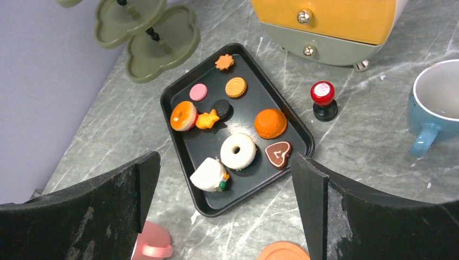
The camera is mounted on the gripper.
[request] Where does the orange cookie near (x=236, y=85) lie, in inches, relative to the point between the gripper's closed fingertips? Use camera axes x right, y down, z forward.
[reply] 0.5, -4.5, 14.3
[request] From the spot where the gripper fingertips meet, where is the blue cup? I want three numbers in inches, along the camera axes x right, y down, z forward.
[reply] 10.8, -2.6, 6.4
